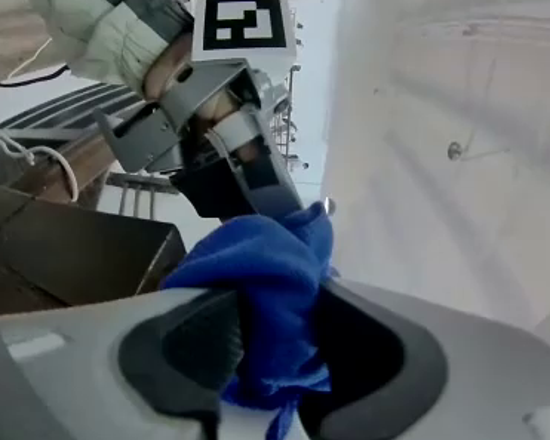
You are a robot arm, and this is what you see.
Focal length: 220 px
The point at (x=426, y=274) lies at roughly 2.56 metres from the camera.
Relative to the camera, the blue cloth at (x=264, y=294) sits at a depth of 0.10 metres.
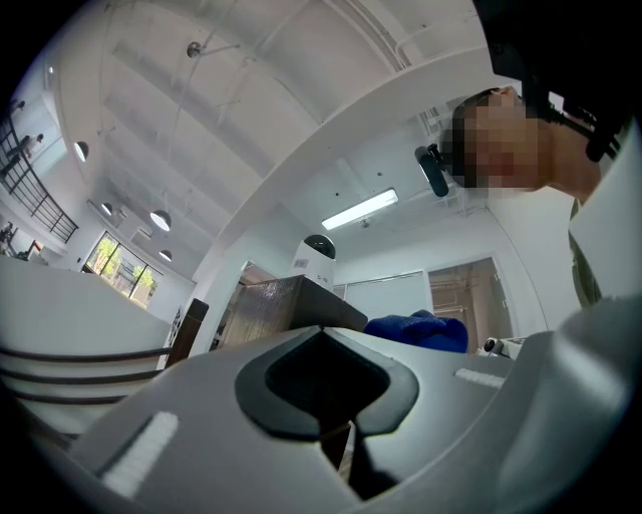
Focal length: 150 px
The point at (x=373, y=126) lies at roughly 0.64 metres from the camera.
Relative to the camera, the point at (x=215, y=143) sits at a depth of 1.79 metres.
